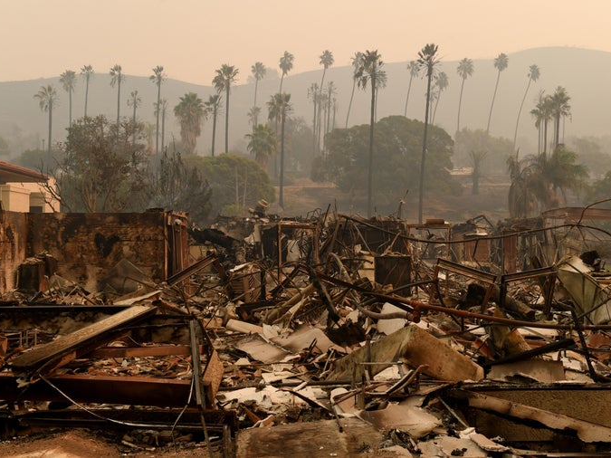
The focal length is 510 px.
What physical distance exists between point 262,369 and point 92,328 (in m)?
2.80

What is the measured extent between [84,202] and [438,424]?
2827 cm

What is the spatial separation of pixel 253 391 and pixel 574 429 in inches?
113

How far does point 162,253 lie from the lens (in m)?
13.3

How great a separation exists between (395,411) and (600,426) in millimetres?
1492

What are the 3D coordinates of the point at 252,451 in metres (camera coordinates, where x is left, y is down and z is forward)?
(0.33, 1.40, 3.22)

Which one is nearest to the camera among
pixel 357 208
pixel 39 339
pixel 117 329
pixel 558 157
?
pixel 117 329

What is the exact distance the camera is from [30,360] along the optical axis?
3470 millimetres

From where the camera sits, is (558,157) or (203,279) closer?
(203,279)

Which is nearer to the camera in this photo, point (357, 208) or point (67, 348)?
point (67, 348)

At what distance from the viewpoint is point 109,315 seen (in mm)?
4370

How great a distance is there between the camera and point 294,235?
20.5m

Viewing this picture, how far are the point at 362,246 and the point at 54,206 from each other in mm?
22454

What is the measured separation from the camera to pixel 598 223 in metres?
38.1

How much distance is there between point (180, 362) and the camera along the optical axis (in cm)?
647

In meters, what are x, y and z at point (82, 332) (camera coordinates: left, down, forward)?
(1.68, 0.78, 3.88)

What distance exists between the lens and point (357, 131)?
66279 millimetres

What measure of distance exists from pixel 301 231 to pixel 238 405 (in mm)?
14918

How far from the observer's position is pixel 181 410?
363cm

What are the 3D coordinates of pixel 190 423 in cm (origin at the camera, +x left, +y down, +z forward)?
(80, 135, 355)

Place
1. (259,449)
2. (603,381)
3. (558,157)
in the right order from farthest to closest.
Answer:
1. (558,157)
2. (603,381)
3. (259,449)

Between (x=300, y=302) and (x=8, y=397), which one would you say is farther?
(x=300, y=302)

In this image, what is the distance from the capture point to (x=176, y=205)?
3912cm
